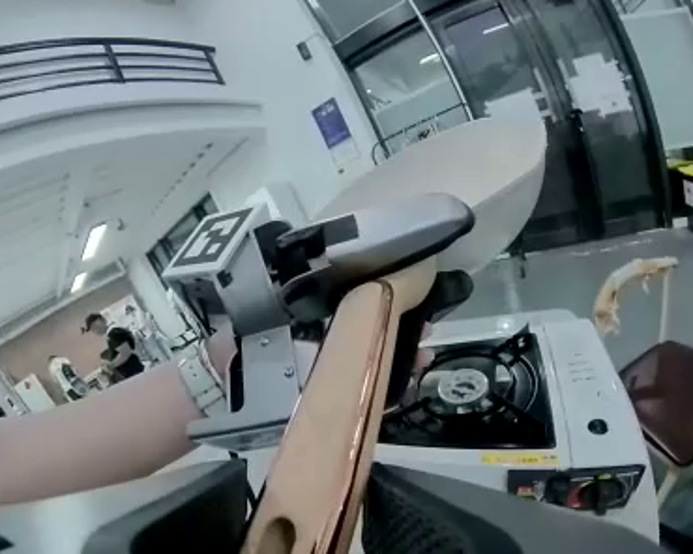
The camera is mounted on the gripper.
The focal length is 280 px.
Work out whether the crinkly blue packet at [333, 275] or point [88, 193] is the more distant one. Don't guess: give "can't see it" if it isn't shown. can't see it
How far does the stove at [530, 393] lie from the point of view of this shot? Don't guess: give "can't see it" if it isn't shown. 0.30 metres
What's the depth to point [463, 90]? 2.48 metres
